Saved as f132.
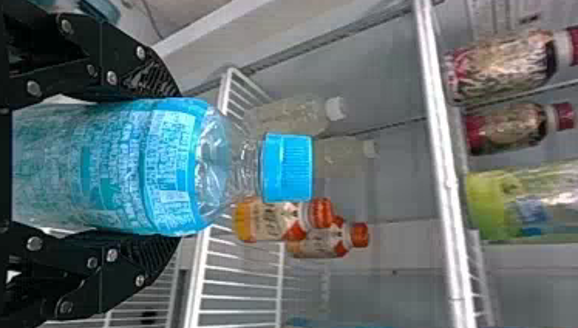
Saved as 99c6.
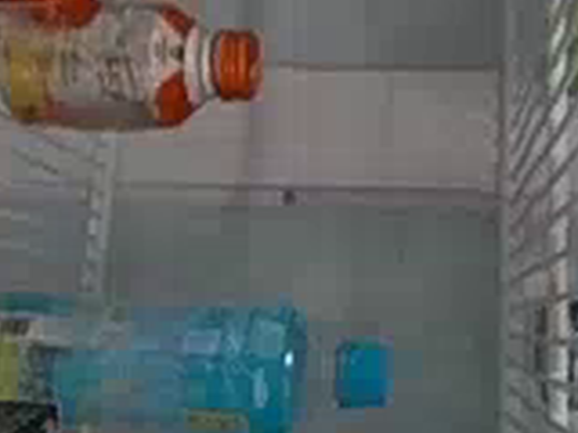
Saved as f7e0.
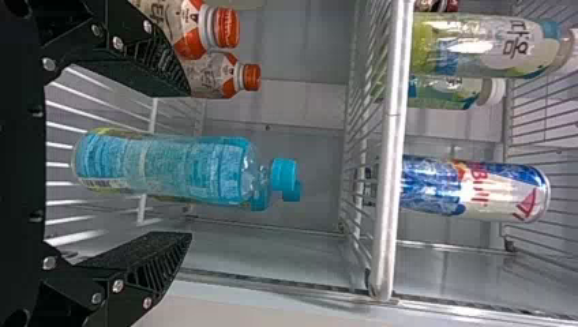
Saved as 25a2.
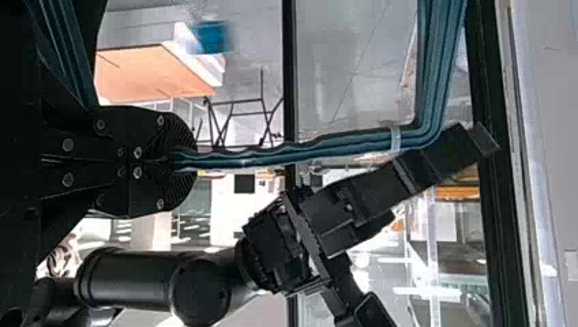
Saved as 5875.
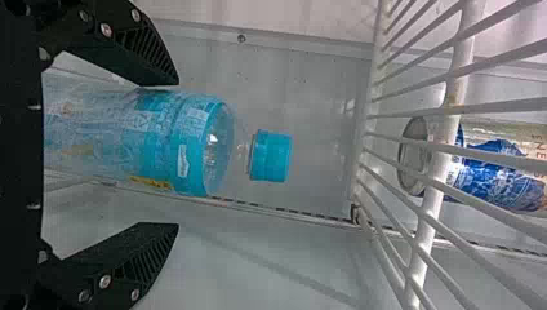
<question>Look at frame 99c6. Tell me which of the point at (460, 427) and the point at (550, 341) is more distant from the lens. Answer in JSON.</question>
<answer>{"value": "point at (460, 427)"}</answer>
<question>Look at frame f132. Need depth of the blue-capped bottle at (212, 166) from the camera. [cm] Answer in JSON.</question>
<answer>{"value_cm": 14.2}</answer>
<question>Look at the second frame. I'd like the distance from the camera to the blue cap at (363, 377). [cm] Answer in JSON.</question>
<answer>{"value_cm": 36.5}</answer>
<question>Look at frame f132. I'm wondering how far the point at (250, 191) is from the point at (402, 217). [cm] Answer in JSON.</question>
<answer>{"value_cm": 53.4}</answer>
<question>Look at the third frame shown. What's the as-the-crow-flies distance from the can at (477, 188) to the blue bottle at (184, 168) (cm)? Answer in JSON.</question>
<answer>{"value_cm": 24.6}</answer>
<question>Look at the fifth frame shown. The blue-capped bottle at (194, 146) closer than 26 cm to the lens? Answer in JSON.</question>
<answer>{"value": true}</answer>
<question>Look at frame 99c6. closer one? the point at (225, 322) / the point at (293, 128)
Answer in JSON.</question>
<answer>{"value": "point at (225, 322)"}</answer>
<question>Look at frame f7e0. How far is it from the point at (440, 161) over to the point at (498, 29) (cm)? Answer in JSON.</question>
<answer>{"value_cm": 12.9}</answer>
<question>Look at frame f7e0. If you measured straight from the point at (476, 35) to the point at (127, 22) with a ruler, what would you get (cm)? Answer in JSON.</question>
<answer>{"value_cm": 27.4}</answer>
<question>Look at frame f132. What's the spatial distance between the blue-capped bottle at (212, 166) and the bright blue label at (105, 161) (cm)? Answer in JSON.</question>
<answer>{"value_cm": 4.2}</answer>
